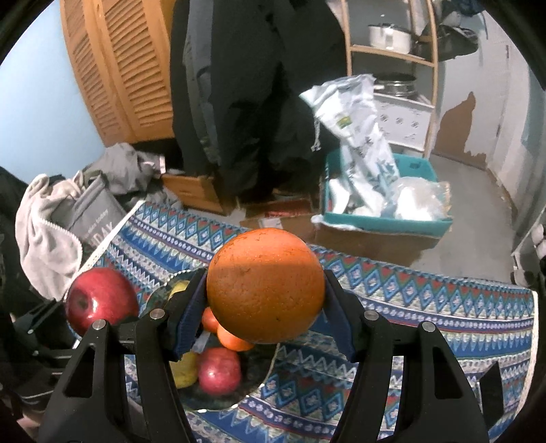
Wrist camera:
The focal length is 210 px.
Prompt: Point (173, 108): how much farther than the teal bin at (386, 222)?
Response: 12.9 centimetres

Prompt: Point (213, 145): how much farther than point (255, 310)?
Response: 47.1 centimetres

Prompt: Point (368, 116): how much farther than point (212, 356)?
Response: 22.4 centimetres

